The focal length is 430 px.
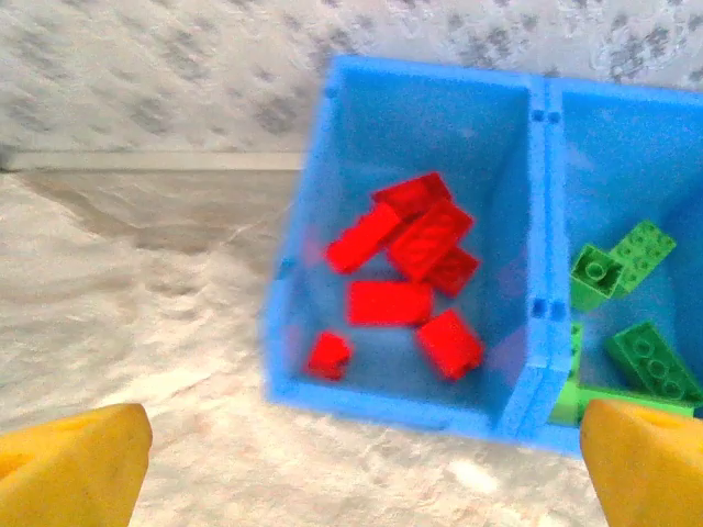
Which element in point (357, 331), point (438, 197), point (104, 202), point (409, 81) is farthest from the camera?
point (104, 202)

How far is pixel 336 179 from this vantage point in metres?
0.342

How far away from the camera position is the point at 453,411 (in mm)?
266

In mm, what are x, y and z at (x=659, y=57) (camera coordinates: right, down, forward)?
(232, -158, 326)

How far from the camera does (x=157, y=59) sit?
33.8 centimetres

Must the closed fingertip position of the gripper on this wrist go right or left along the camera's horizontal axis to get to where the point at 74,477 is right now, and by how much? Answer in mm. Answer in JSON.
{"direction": "left", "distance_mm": 48}

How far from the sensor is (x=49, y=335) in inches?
13.66

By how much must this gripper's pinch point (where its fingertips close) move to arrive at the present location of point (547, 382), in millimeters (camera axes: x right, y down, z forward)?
(99, 27, 132)

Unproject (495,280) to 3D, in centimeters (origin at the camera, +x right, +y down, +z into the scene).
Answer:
(10.1, 1.2, 31.3)

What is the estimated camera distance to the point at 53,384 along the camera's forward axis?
1.085ft

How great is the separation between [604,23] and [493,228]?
162mm

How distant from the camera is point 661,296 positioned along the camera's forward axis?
1.132 ft

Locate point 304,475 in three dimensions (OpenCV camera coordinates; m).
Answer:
(-0.037, 0.149, 0.302)

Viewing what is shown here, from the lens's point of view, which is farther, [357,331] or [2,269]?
[2,269]

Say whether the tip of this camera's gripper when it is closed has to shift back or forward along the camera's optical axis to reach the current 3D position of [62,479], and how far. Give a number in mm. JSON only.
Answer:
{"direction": "back", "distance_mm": 25}

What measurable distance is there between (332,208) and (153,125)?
20.7 cm

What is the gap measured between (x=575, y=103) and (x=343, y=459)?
0.298 metres

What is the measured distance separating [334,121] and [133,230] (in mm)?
214

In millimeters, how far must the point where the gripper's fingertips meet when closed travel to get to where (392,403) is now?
184

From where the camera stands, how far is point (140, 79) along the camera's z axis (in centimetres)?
35.6

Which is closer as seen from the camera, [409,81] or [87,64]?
[409,81]

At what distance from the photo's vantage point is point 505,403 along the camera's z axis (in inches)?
9.67

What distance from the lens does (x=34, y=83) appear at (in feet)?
1.191

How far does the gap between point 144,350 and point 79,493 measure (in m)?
0.296

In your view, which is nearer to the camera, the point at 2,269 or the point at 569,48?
the point at 569,48

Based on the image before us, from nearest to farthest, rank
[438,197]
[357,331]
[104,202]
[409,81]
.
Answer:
[409,81]
[357,331]
[438,197]
[104,202]

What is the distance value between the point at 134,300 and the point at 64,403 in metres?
0.091
